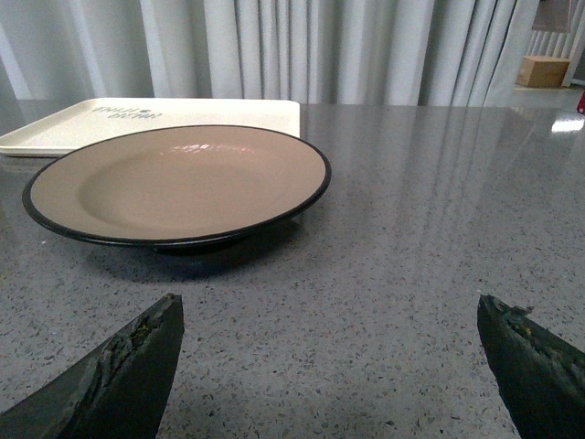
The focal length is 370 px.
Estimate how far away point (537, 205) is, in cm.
34.8
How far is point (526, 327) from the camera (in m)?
0.083
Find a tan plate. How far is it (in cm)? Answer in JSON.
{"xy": [169, 187], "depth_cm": 31.8}
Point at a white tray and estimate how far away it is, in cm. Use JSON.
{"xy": [94, 121], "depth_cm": 57.1}
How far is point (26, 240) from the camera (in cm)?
27.8
